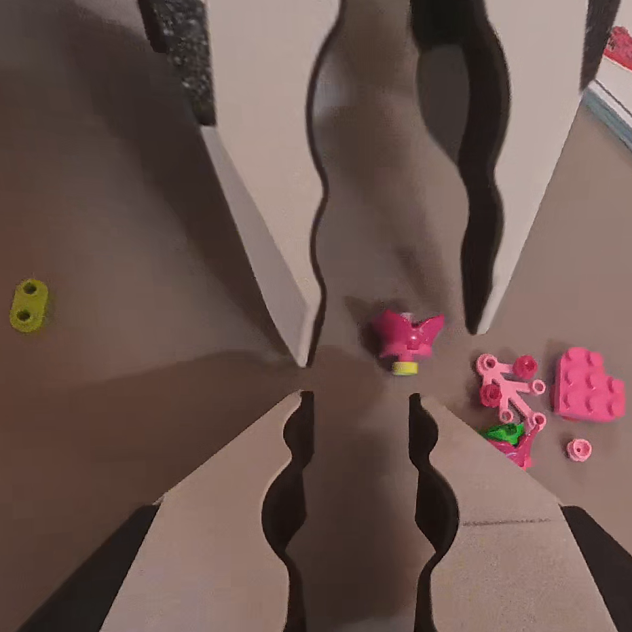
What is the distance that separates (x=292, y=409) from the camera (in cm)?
12.2

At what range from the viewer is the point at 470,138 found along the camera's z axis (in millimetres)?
146

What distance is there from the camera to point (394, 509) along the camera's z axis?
151 millimetres

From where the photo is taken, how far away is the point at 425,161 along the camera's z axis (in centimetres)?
21.0

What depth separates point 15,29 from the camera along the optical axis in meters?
0.207

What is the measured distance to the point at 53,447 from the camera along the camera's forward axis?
14.8cm

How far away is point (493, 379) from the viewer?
17.1 cm

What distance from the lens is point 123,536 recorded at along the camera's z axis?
8.5cm

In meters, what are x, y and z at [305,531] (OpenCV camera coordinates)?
(-0.003, 0.063, 0.145)

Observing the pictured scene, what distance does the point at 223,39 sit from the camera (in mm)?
116

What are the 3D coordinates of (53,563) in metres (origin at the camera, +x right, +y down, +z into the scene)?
(-0.067, 0.065, 0.134)
